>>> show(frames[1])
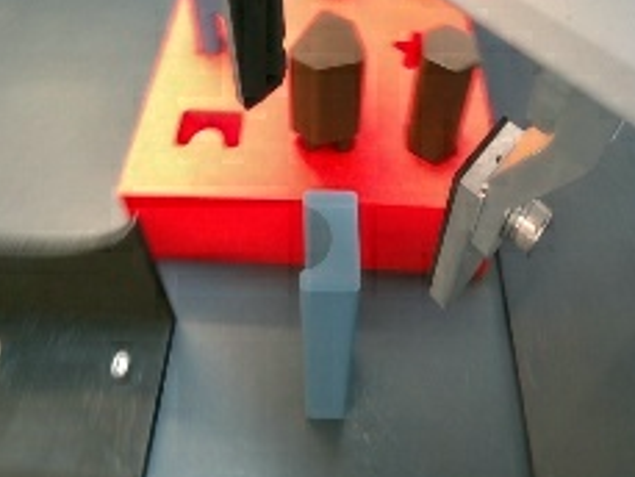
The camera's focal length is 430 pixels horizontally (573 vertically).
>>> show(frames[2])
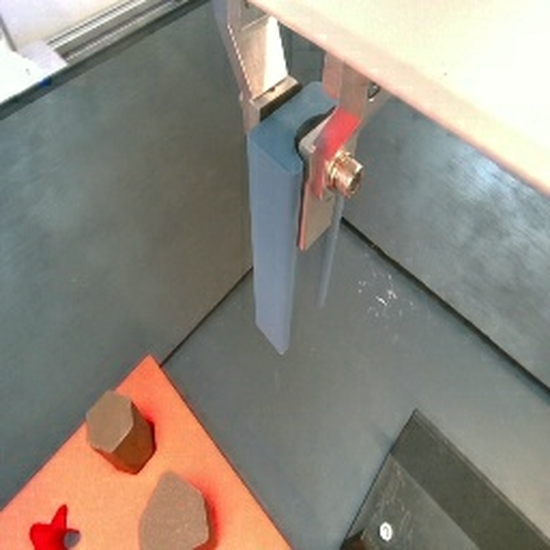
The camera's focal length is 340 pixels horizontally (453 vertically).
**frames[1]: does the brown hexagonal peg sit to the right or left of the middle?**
Right.

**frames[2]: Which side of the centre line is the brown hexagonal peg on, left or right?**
Left.

